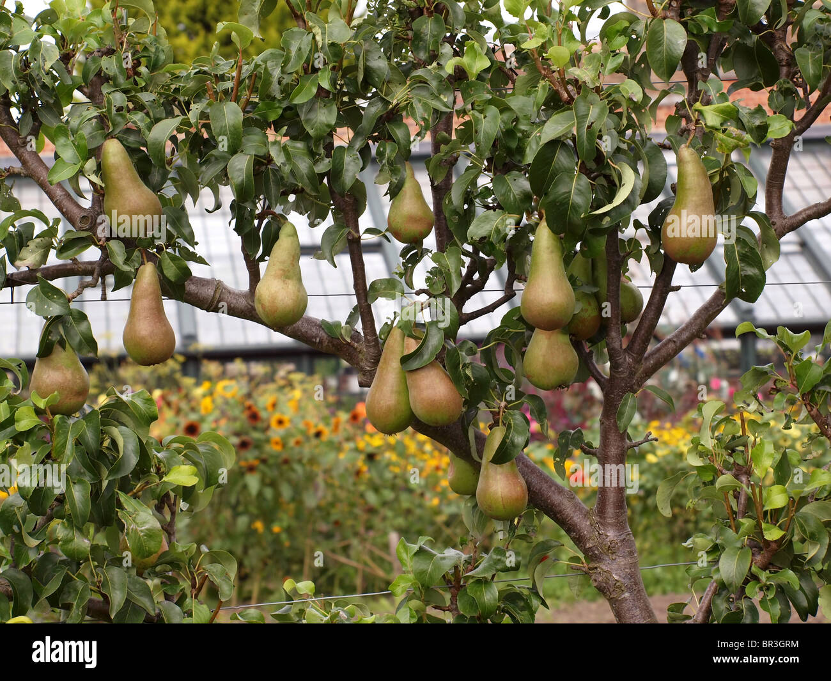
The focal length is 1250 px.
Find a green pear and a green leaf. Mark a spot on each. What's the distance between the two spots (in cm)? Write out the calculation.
Green pear: at (690, 213), depth ≈ 134.0 cm
Green leaf: at (665, 46), depth ≈ 131.0 cm
Difference in the image plane ≈ 17.4 cm
Depth difference = 134.0 - 131.0 = 3.0 cm
Total distance = sqrt(difference in the image plane^2 + depth difference^2) = sqrt(17.4^2 + 3.0^2) = 17.7 cm
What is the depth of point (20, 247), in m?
1.426
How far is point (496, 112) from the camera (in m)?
1.322
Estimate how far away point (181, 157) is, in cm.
143.1
